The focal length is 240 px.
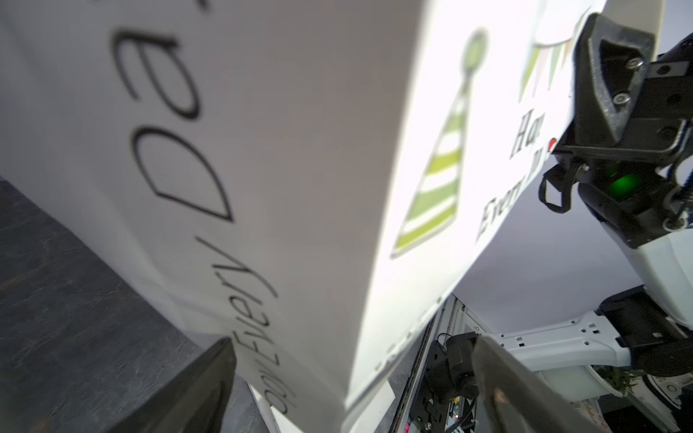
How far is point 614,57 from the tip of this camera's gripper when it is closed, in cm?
20.7

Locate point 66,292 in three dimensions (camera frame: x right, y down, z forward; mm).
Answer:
(-387, 101, 332)

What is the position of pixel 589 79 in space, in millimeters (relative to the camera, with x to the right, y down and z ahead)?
(124, -65, 125)

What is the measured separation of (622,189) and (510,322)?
2.102 ft

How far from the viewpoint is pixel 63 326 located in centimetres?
30.9

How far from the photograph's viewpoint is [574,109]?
0.144 m

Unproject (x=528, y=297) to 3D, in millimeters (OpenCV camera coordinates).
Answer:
(501, 220, 679)

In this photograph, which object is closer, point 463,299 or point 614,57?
point 614,57

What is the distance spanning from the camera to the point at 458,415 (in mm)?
499

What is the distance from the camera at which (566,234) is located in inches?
23.17

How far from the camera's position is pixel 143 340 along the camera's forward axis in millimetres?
338

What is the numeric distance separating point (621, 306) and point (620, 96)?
39.1cm

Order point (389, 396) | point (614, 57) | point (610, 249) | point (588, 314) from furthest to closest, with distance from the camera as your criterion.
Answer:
1. point (610, 249)
2. point (389, 396)
3. point (588, 314)
4. point (614, 57)

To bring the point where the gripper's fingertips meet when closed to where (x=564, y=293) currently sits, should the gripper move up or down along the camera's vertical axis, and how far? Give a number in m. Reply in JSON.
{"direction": "down", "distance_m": 0.146}

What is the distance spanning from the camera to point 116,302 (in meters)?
0.350

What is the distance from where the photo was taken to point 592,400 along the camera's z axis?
2.445 feet

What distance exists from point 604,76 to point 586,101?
2.5cm

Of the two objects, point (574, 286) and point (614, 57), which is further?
point (574, 286)

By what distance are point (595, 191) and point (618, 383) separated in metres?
0.699

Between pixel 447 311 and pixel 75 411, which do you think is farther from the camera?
pixel 447 311

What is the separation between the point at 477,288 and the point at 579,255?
260 millimetres

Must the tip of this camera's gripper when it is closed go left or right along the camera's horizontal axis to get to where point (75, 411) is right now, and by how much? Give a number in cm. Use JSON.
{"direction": "left", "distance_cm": 30.5}

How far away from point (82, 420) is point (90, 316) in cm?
11.6

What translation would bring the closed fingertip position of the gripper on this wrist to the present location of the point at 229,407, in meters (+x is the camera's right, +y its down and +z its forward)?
(-0.167, 0.200, 0.240)

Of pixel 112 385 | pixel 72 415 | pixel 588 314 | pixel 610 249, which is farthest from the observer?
pixel 610 249

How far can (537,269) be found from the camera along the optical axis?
64.5cm

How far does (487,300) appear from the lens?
0.742m
